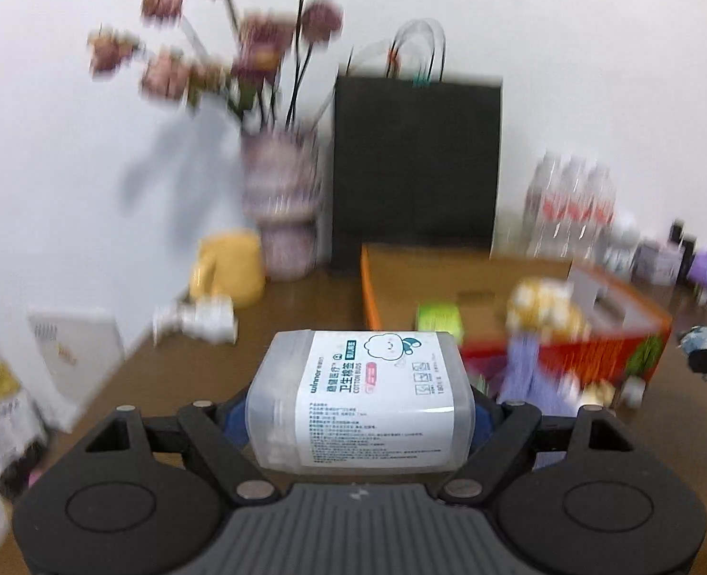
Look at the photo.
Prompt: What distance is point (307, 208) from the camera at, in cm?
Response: 54.0 cm

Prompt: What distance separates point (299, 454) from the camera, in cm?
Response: 10.5 cm

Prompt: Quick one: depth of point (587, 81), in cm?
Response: 51.4 cm

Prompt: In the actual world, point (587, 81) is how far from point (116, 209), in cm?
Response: 102.7 cm

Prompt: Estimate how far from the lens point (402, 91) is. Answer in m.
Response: 0.468 m

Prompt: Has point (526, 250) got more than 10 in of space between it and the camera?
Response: Yes

